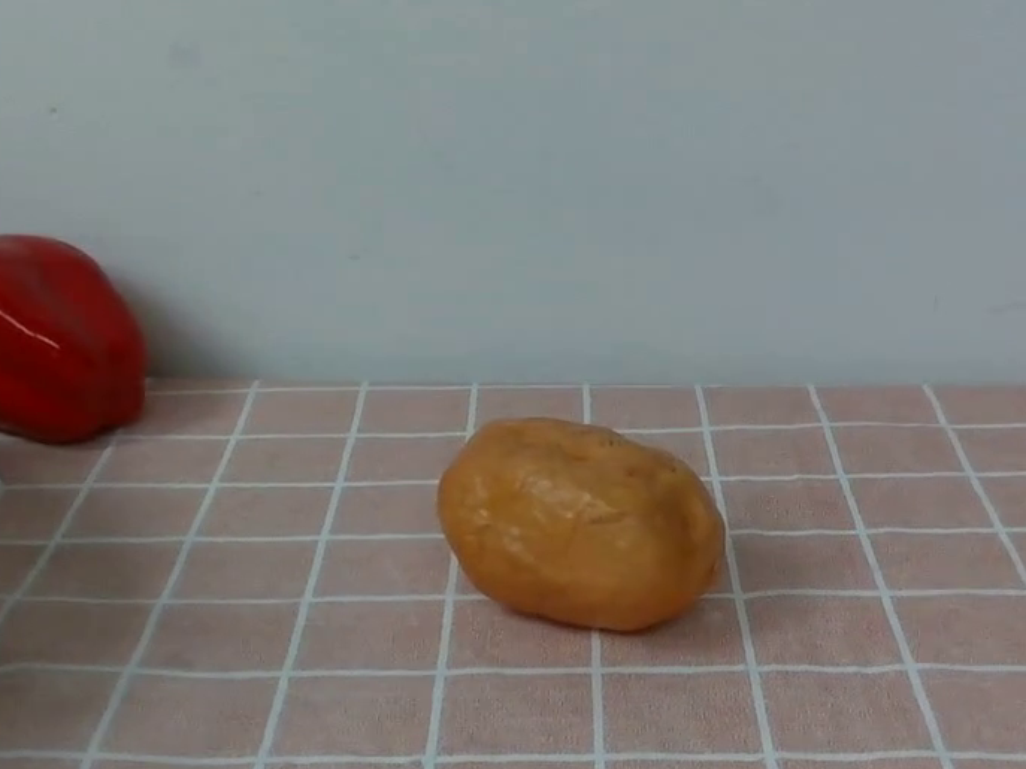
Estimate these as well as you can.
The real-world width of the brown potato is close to 5.6 cm.
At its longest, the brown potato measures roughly 8.4 cm.
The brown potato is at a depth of 36.4 cm.
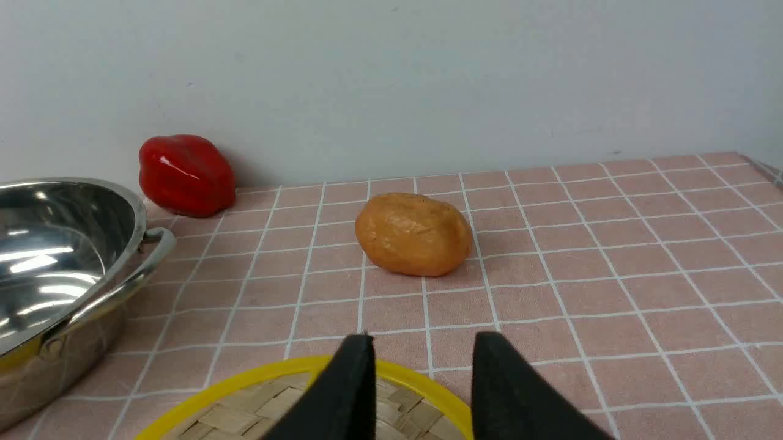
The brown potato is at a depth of 36.8 cm.
